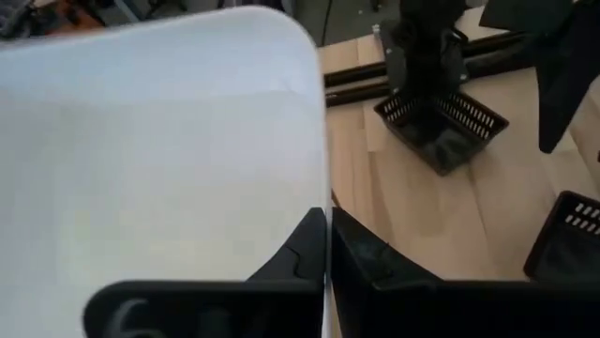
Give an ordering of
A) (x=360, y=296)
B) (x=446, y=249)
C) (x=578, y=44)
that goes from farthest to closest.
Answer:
(x=446, y=249), (x=578, y=44), (x=360, y=296)

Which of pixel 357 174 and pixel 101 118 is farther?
pixel 357 174

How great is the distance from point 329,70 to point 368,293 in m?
0.60

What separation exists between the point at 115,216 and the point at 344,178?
352 millimetres

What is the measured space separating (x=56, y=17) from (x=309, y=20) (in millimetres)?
2372

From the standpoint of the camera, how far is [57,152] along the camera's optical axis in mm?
205

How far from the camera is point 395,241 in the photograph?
0.41 meters

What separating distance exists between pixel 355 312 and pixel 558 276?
393 millimetres

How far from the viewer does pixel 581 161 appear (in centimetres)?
39.4

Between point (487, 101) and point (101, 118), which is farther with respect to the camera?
point (487, 101)

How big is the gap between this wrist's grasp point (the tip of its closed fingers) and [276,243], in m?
0.07

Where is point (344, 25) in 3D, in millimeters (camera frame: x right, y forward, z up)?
(293, 2082, 1004)

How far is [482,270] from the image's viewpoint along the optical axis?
0.36m

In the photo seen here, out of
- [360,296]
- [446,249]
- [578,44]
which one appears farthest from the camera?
[446,249]

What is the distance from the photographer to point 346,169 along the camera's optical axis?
500 mm

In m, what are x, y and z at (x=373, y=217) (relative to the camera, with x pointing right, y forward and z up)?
(0.104, 0.443, -0.067)

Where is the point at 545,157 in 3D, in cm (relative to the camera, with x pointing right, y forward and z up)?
(33.3, 41.1, 2.0)

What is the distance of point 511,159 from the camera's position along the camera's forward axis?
1.389ft

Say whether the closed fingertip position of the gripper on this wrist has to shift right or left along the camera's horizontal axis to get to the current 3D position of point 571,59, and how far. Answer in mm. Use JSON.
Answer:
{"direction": "right", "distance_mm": 161}

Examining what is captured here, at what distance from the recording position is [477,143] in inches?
17.59

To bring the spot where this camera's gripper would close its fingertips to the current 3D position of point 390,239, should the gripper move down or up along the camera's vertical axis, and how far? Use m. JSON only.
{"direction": "down", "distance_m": 0.075}

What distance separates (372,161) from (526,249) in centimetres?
23.0

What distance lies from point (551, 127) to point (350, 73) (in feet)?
1.35

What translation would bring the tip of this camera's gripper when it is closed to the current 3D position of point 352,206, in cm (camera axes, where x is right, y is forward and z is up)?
(6.6, 35.3, -3.3)

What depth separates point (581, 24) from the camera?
0.18 meters

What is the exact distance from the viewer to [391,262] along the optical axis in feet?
0.22

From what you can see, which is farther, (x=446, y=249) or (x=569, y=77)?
(x=446, y=249)
